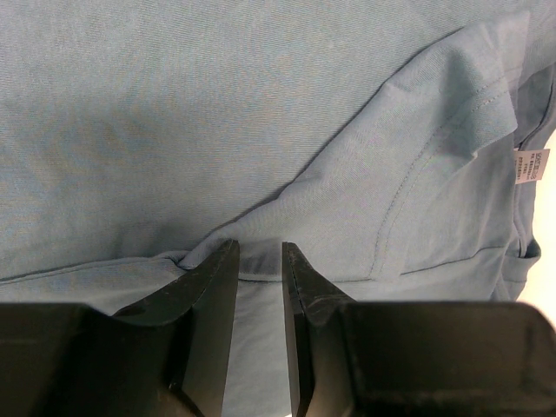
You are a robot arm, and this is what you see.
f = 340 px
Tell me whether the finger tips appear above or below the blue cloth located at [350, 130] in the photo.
below
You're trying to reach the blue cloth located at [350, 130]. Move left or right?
right
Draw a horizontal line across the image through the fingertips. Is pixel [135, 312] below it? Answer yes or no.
yes
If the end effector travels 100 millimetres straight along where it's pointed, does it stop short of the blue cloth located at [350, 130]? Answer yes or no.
no
